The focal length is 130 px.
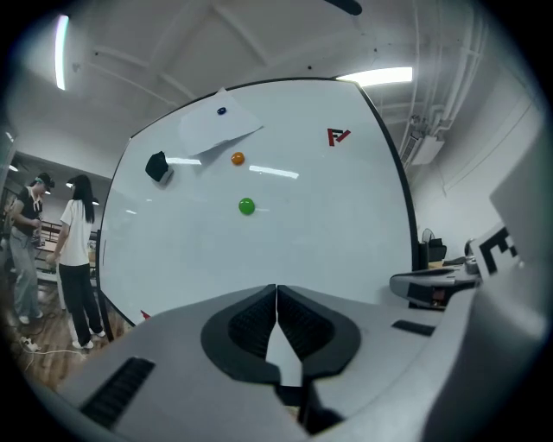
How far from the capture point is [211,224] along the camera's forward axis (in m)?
0.26

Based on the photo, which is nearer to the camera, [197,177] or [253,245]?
[253,245]

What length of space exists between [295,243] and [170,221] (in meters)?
0.31

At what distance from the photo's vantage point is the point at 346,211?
0.741ft

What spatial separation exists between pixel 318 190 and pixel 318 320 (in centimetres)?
22.1

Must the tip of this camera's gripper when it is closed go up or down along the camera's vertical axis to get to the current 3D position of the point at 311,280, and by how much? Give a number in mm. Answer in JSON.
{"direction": "down", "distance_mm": 52}

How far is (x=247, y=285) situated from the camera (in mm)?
226

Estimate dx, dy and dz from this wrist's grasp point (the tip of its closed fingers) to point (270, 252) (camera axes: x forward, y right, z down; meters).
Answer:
(0.122, -0.019, 0.004)

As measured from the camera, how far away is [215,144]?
0.30 metres

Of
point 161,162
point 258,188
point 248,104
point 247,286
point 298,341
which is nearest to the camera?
point 298,341

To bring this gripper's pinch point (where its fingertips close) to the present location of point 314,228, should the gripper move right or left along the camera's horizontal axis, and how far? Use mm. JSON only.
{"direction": "right", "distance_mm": 62}

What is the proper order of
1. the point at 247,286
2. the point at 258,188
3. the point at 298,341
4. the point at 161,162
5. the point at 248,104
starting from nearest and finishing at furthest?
the point at 298,341
the point at 247,286
the point at 258,188
the point at 161,162
the point at 248,104

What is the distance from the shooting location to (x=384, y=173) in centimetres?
22.7

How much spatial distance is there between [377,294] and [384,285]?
2.3 centimetres

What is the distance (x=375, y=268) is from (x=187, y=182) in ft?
1.52

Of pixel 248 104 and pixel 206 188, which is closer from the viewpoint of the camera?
pixel 206 188

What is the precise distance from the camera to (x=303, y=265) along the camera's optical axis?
0.22 meters

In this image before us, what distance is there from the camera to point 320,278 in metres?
0.21

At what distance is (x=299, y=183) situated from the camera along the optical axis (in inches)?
9.78

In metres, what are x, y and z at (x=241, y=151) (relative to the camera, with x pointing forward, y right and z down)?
(0.284, -0.082, -0.166)

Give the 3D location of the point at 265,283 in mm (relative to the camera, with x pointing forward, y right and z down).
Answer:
(222, -19, 113)

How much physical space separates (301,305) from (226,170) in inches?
11.67

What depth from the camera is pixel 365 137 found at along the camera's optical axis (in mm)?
249

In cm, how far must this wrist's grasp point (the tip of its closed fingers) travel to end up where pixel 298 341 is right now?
5.0

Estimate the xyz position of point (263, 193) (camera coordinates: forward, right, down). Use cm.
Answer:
(25.4, -2.4, -5.4)

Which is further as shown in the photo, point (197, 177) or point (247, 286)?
point (197, 177)

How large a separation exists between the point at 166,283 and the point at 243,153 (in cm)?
37.4
